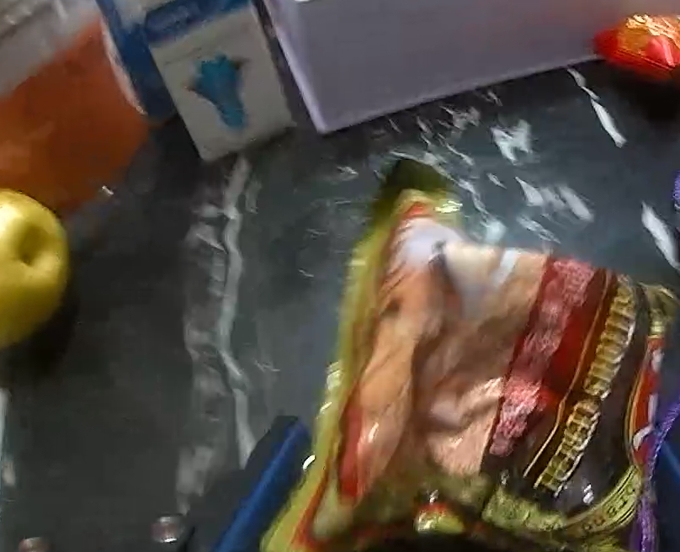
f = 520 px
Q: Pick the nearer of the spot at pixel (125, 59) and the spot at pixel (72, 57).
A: spot at pixel (72, 57)
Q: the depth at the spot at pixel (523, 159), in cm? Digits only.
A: 17.5
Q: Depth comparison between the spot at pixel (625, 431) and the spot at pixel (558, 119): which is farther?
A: spot at pixel (558, 119)
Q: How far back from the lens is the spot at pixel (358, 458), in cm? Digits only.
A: 8.8
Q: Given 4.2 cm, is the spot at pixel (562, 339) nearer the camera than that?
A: No.
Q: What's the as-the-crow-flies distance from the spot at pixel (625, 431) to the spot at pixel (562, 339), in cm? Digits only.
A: 2.1
